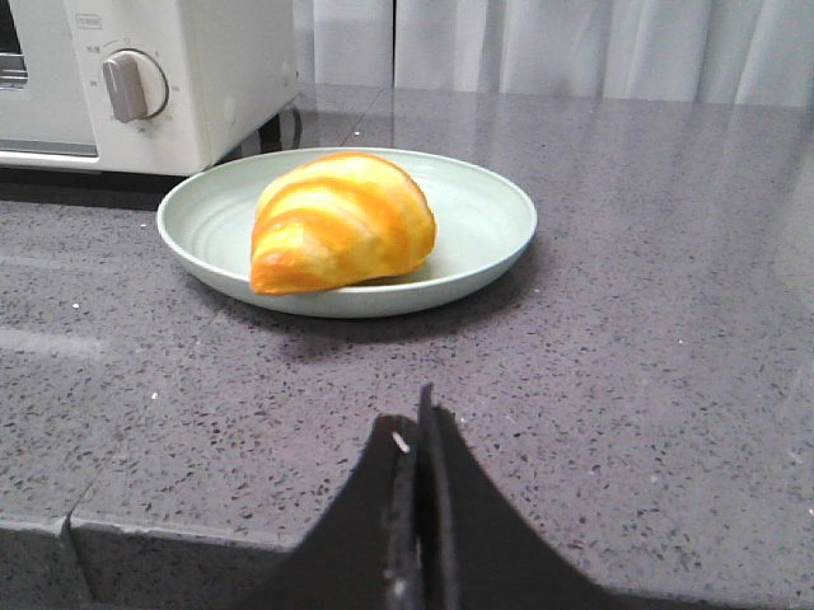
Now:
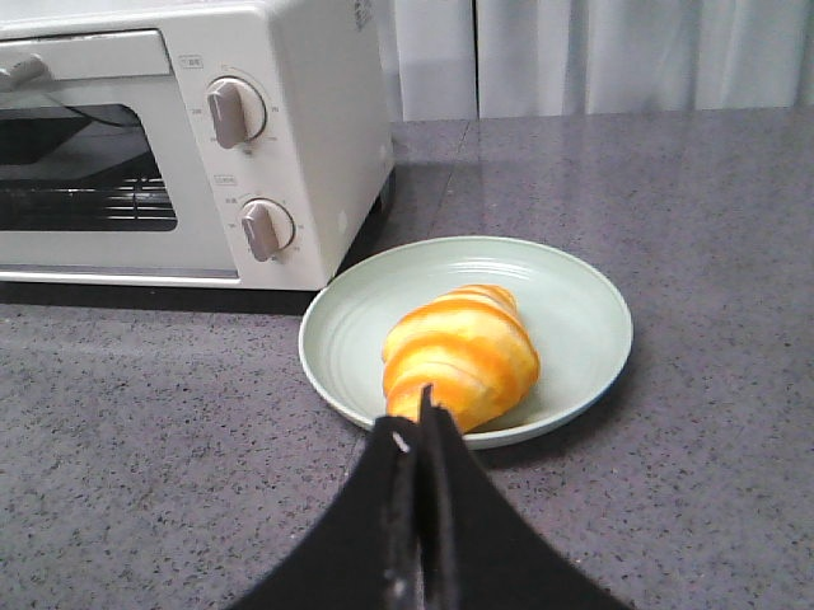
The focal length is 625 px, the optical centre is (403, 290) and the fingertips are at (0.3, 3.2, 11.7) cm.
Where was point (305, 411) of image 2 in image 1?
[159, 288]
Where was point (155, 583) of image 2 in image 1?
out of view
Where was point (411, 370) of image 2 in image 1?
[287, 207]
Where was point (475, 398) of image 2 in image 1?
[358, 241]
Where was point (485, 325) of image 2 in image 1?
[377, 172]
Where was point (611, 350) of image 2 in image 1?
[513, 243]
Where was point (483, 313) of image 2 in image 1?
[376, 161]
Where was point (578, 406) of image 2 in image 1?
[475, 269]
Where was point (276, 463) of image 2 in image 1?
[111, 331]
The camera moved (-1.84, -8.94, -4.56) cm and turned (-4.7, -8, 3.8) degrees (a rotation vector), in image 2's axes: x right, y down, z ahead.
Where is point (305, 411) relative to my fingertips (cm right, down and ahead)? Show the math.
Match in image 1: (159, 288)
Lens distortion: small
Corrected for the turn = (159, 288) rotated by (4.7, 8, -3.8) degrees = (253, 250)
Shift in y = 250 - 411 = -161 px
Pixels from centre = 250 - 290 = -40 px
Depth = (focal length * move down - pixels from centre * move ahead) / shift = (625 * (-8.94) - (-40) * (-4.56)) / (-161) = (-5587.5 - 182.4) / (-161) = -5769.9 / (-161) = 35.8 cm
Right of the camera = (x - centre x) * depth / focal length = (305 - 403) * 35.8 / 625 = -5.6 cm
Down from the camera = (y - centre y) * depth / focal length = (411 - 290) * 35.8 / 625 = 6.9 cm
Offset = (right, down, depth) - fingertips = (-5.6, 6.9, 35.8) - (0.3, 3.2, 11.7) = (-5.9, 3.7, 24.1) cm
Between the fingers? no
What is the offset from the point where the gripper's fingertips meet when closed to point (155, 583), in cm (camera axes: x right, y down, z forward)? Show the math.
Match in image 1: out of view, so can't triangulate
Depth by eye ≈ 28.1 cm
Right of the camera ≈ -11.0 cm
Down from the camera ≈ 13.1 cm
Offset = (right, down, depth) - fingertips = (-11.0, 13.1, 28.1) - (0.3, 3.2, 11.7) = (-11.3, 9.9, 16.4) cm
Between the fingers? no
